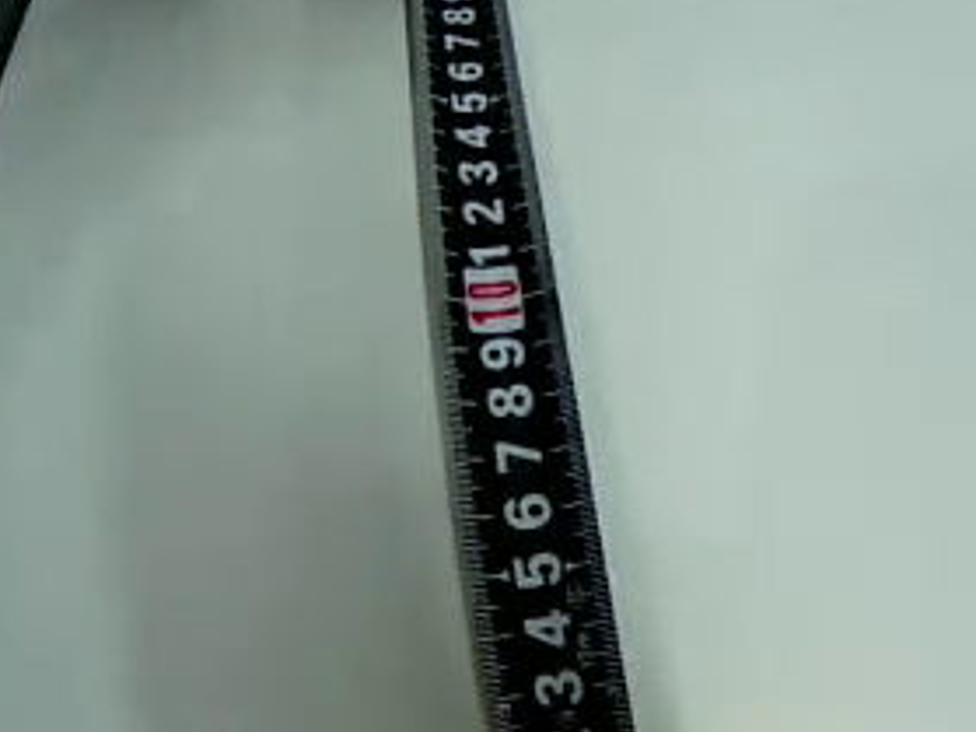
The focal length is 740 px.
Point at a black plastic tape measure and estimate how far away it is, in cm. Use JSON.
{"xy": [540, 614], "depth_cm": 11.6}
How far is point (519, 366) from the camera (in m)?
0.127
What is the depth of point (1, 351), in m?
0.155
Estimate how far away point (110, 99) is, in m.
0.171
